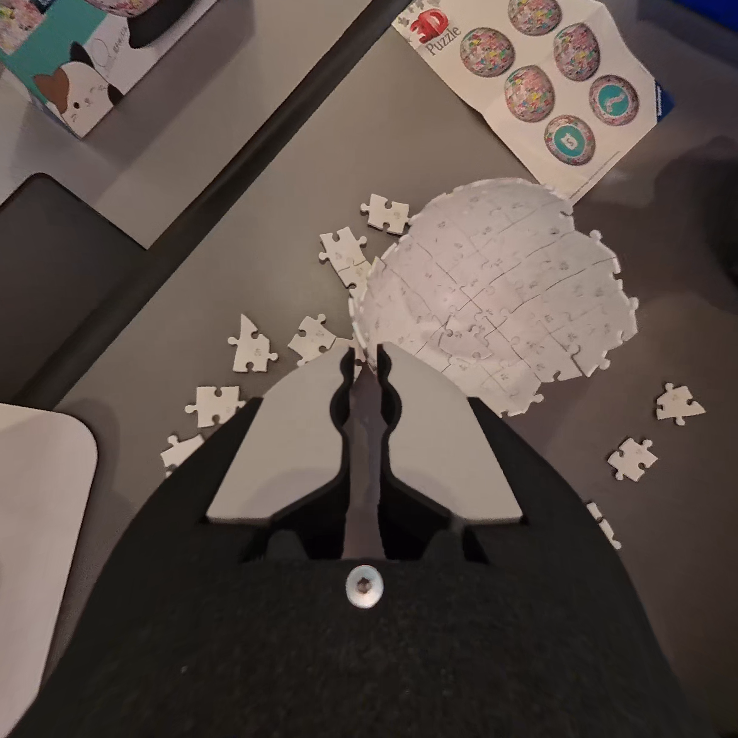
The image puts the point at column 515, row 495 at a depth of 3 inches.
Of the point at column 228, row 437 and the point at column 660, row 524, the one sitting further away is the point at column 660, row 524.
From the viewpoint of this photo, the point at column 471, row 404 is 4 inches away.
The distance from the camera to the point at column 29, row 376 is 8 inches.
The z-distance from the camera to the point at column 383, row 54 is 10 inches.
